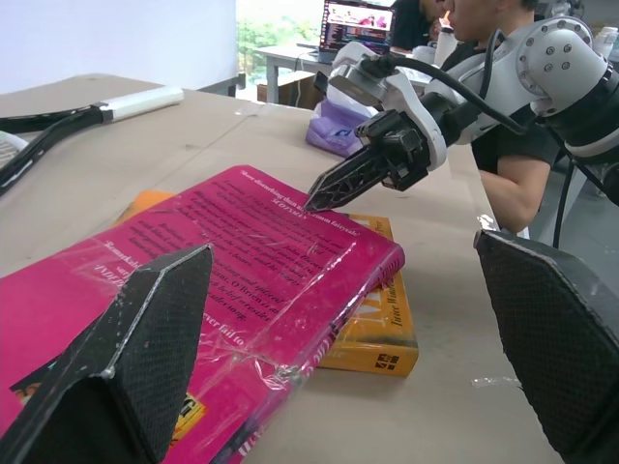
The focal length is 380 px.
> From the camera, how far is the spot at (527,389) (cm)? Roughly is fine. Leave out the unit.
8
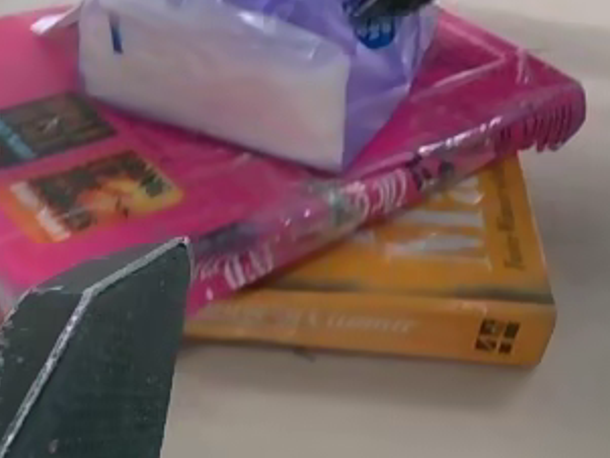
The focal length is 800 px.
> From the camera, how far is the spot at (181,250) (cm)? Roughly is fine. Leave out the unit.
10
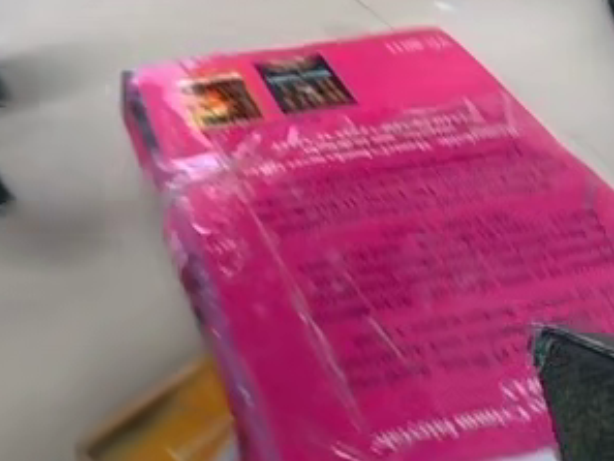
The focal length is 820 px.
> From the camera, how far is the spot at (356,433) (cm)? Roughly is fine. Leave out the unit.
23
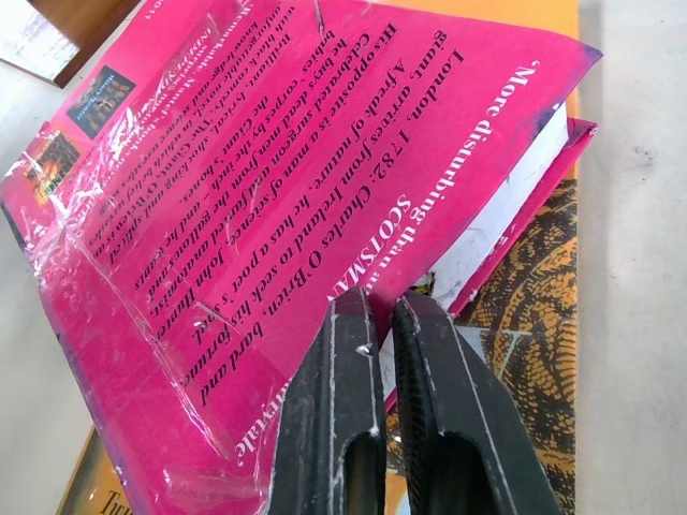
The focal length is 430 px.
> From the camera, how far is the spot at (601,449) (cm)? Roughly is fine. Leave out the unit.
10
